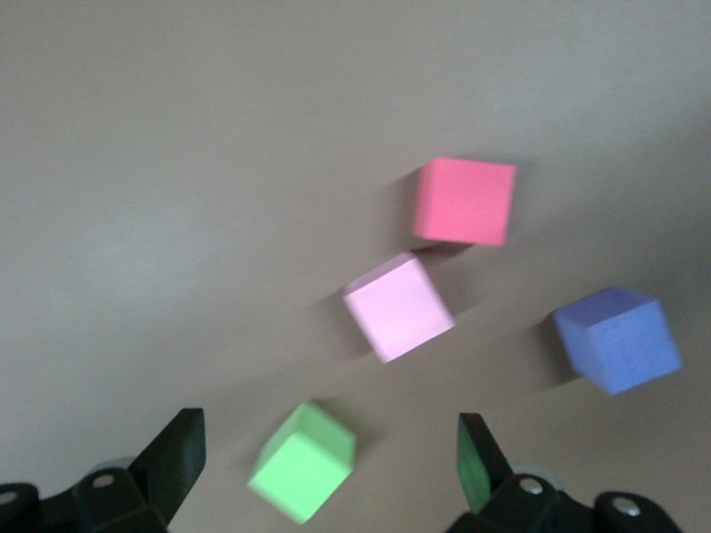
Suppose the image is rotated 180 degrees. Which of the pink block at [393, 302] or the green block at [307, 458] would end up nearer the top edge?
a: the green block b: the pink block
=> a
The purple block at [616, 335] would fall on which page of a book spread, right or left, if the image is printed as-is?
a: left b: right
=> b
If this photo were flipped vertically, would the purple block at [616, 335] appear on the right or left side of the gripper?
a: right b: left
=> a
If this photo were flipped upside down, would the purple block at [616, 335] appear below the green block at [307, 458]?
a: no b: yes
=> b
